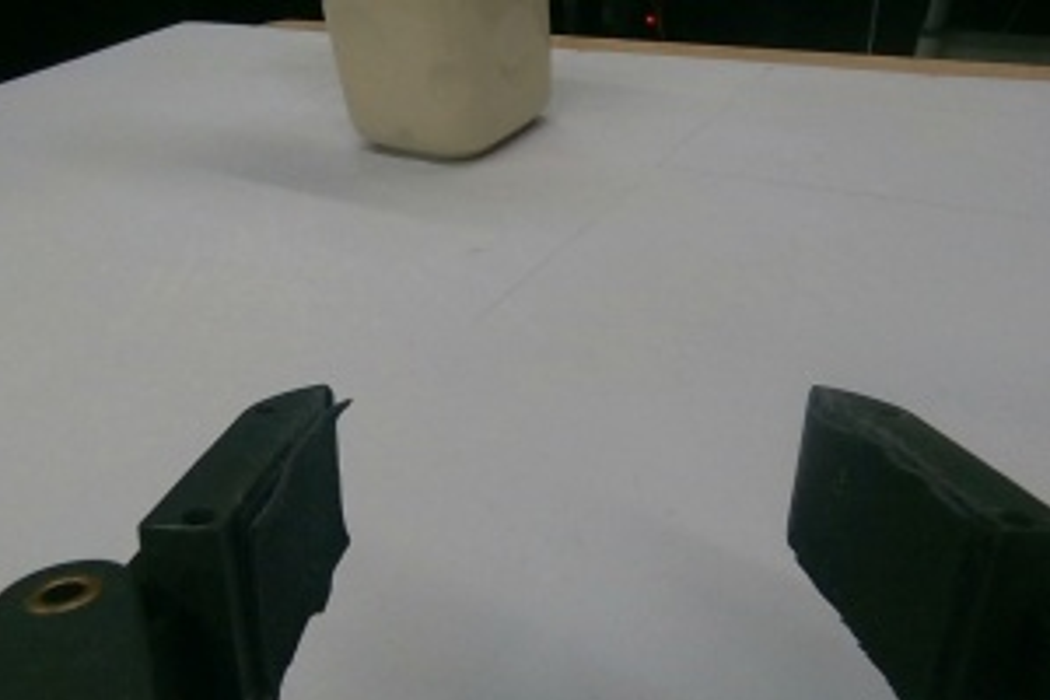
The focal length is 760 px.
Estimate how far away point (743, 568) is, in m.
0.16
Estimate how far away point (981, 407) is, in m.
0.19
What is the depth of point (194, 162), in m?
0.38
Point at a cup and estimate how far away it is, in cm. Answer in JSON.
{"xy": [439, 68], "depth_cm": 31.1}
